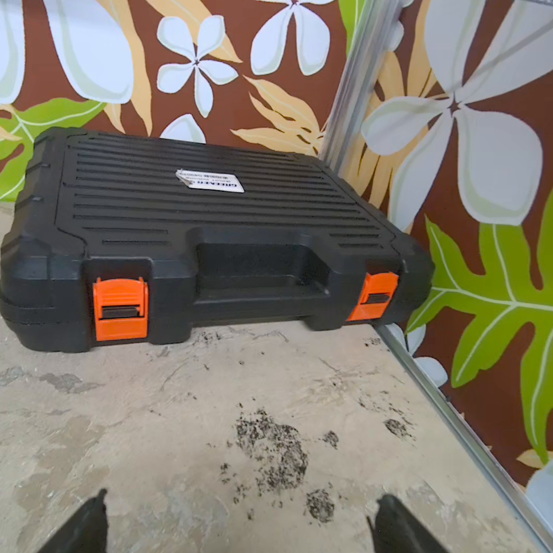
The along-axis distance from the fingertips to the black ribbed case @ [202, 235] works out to 218 millimeters.
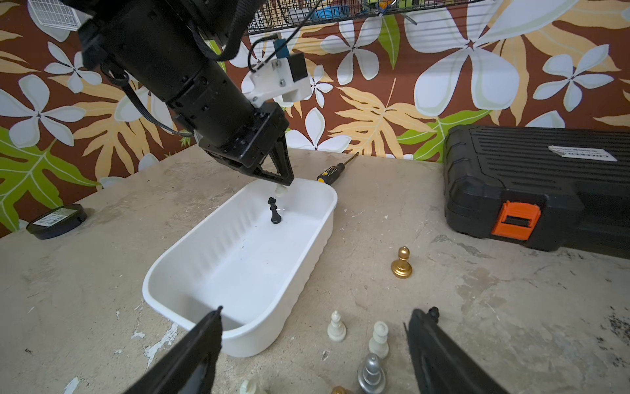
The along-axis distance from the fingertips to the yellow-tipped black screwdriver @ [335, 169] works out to 394 millimeters.
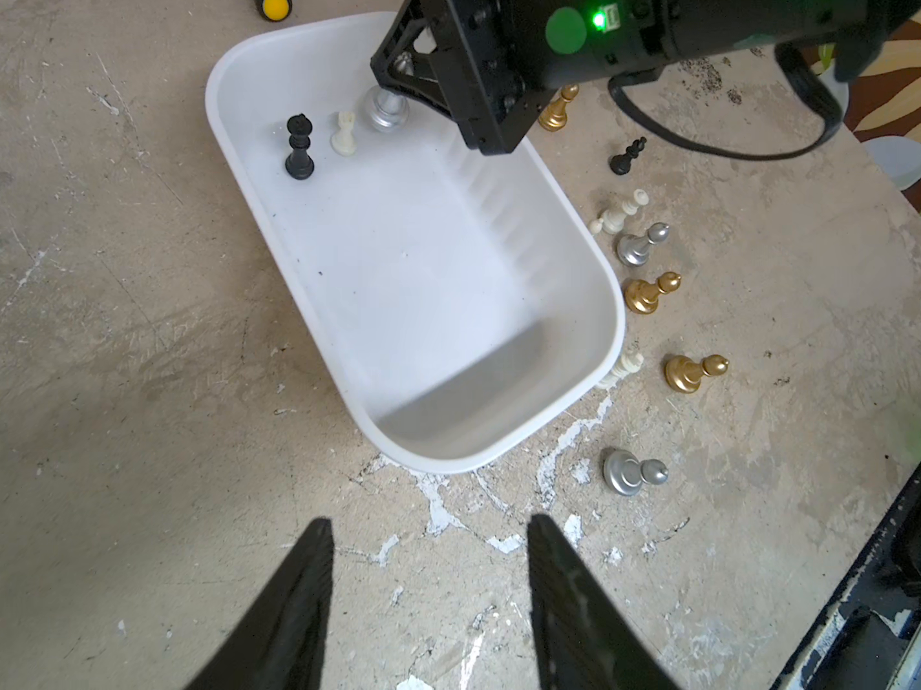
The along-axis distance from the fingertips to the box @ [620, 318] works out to 144 millimeters.
